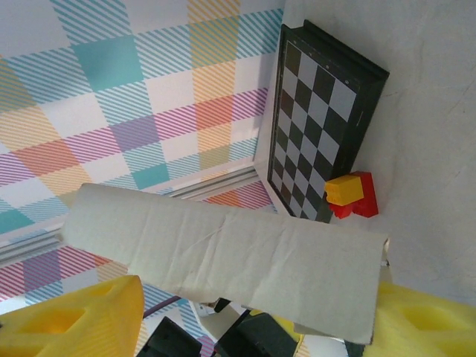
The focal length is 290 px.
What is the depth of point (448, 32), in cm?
26.2
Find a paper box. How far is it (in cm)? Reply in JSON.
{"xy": [306, 271], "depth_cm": 7.6}
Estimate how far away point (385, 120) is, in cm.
36.2
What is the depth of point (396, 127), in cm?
35.0
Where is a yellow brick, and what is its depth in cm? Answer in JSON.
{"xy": [344, 191], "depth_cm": 40.5}
